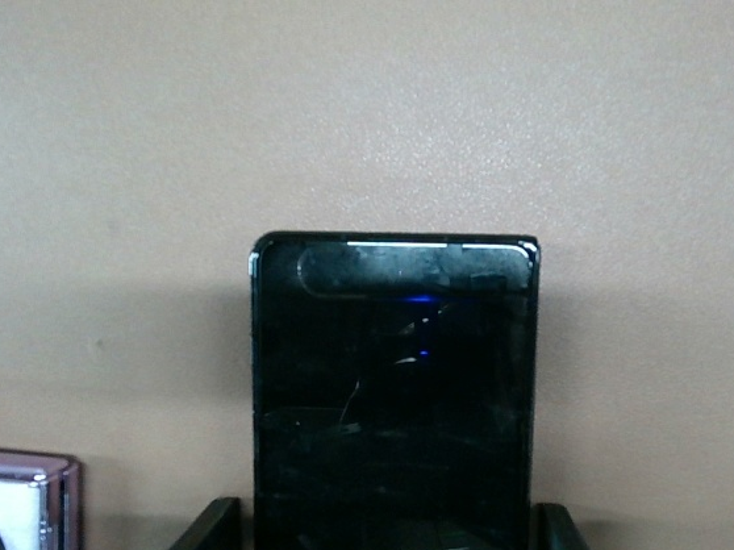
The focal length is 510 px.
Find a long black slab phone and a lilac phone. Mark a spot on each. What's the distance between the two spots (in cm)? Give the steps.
Long black slab phone: at (393, 428), depth ≈ 12.5 cm
Lilac phone: at (34, 526), depth ≈ 12.9 cm
Difference in the image plane ≈ 9.6 cm
Depth difference = 12.9 - 12.5 = 0.4 cm
Straight-line distance = √(difference in the image plane² + depth difference²) = √(9.6² + 0.4²) = 9.6 cm
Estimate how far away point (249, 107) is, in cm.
12.8
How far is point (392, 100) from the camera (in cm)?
12.8
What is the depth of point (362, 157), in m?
0.130
